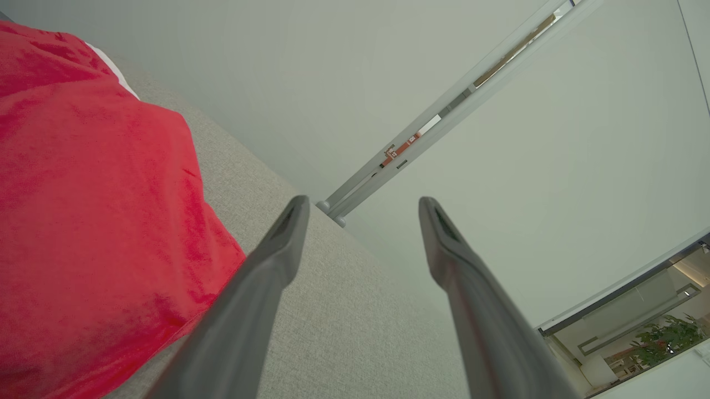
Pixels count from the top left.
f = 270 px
**Question:** Please tell me whether the point at column 384, row 48 or the point at column 633, row 305 is farther from the camera.
A. the point at column 384, row 48
B. the point at column 633, row 305
**Answer:** B

**Question:** i need the depth for the point at column 328, row 272
A. 356 millimetres
B. 201 millimetres
**Answer:** A

**Question:** Find out if the point at column 364, row 110 is farther than 400 millimetres from the camera
A. Yes
B. No
**Answer:** A

**Question:** how far between the point at column 153, row 157 and the point at column 328, row 272
A. 483 millimetres
B. 237 millimetres
C. 338 millimetres
**Answer:** B

**Question:** Estimate the distance from the camera to the point at column 202, row 77.
A. 458 millimetres
B. 321 millimetres
C. 652 millimetres
D. 225 millimetres
**Answer:** C

**Question:** From where this photo was taken, how far away is the point at column 153, row 157?
A. 282 millimetres
B. 408 millimetres
C. 196 millimetres
**Answer:** C

